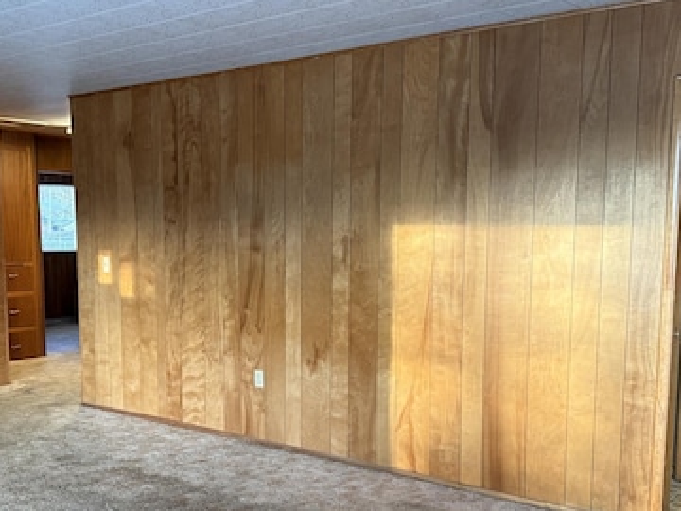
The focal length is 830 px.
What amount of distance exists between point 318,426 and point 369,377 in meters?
0.50

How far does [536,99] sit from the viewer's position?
3976 millimetres

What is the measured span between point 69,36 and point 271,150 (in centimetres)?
133

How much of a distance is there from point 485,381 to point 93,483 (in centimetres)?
209

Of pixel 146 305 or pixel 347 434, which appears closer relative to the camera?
pixel 347 434

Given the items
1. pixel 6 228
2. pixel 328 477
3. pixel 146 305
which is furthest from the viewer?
pixel 6 228

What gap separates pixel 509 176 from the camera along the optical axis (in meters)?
4.06

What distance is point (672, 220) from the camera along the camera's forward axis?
3.64m

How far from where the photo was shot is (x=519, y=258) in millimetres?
4051

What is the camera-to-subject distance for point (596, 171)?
12.6ft

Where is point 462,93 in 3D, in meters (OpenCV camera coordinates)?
(0.58, -0.77, 4.17)

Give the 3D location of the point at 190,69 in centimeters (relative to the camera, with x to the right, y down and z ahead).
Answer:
(-91, -112, 504)

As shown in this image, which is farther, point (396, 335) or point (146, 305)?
point (146, 305)

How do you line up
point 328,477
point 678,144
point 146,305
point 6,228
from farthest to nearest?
point 6,228 > point 146,305 > point 328,477 > point 678,144

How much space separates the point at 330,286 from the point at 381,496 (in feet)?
4.08

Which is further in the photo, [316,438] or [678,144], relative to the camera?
[316,438]

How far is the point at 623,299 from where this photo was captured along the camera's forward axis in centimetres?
378

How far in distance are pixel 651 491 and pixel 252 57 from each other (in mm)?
3035

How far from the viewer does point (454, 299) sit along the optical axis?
426 centimetres

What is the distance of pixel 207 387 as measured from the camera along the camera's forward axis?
5327 mm

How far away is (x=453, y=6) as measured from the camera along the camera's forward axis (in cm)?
376

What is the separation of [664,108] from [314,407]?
2404mm

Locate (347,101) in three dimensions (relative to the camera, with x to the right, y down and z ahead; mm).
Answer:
(27, -826, 4593)
